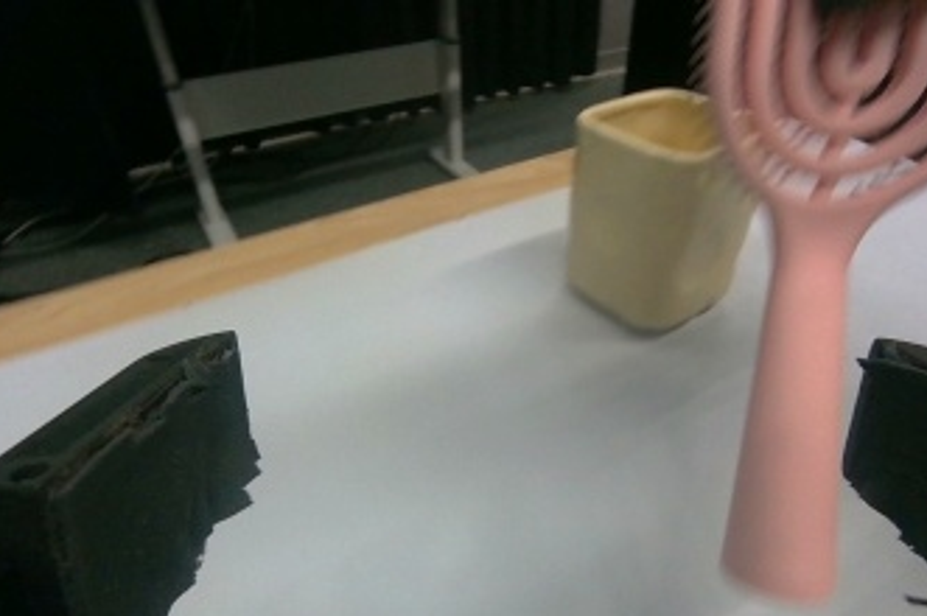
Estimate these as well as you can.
- Determine whether the cream cup is narrower than 7 in. (yes/no)
- yes
- From this vantage point, how far off is the cream cup? Round it.
- about 12 in
- What's the span of the cream cup along its longest direction? Round it.
- about 6 in
